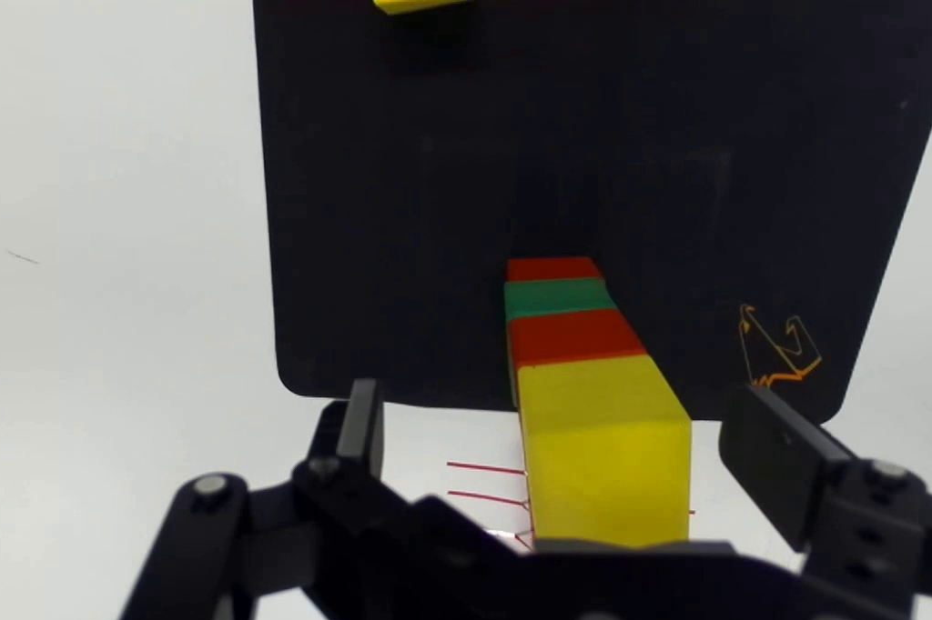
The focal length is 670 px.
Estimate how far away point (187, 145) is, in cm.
38.7
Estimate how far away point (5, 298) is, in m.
0.430
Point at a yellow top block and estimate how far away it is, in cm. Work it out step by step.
Location: (611, 482)
Edge pixels: (526, 462), (689, 446)
Size in the image = sqrt((689 - 526)**2 + (462 - 446)**2) = 164 px
Physical size ~ 4.8 cm
Depth = focal length * physical size / size in the image = 670 * 4.8 / 164 = 19.6 cm
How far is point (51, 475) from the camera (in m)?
0.480
